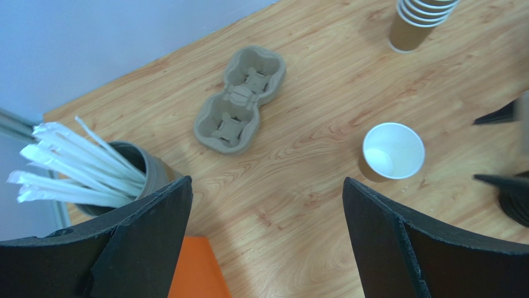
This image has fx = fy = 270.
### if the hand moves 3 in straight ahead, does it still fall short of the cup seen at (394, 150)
Yes.

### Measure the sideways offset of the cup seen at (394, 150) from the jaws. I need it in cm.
Roughly 21.3 cm right for the cup seen at (394, 150).

